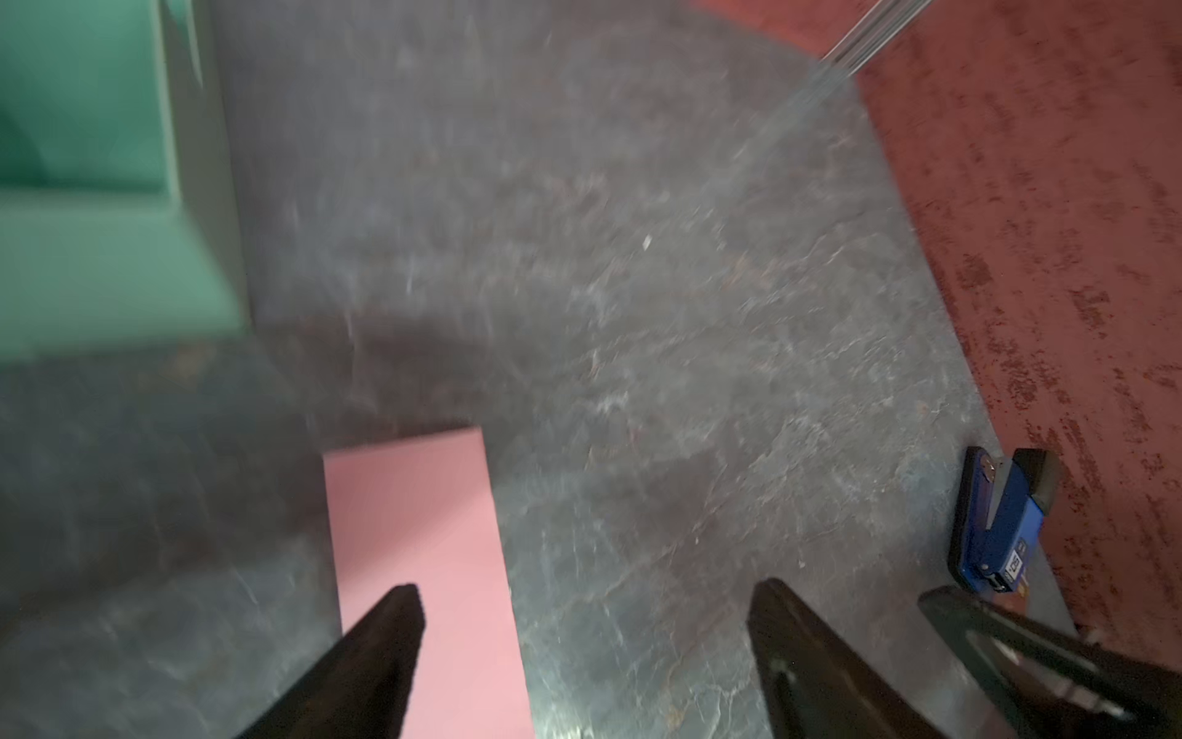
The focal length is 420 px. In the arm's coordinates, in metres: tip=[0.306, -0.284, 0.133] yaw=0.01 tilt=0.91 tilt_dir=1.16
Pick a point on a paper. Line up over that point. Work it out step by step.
Paper: pixel (415, 544)
Where the gripper would land: (469, 560)
Gap right in the image: about -0.025 m
Gap up in the image: about 0.007 m
Image right, in the arm's axes = (cos(yaw), sin(yaw)) = (cos(0.01), sin(0.01)) = (1.000, 0.010)
Image up, in the arm's axes = (-sin(yaw), cos(yaw)) = (-0.010, 1.000)
Move = gap right * image right + gap up * image up = -0.025 * (1.000, 0.010) + 0.007 * (-0.010, 1.000) = (-0.025, 0.007) m
Target = tip + move = (0.306, -0.284) + (-0.025, 0.007) = (0.281, -0.277) m
Length of the move = sqrt((-0.025)^2 + 0.007^2) = 0.026 m
Lined up already (within 0.02 m)? 0.026 >= 0.02, so no
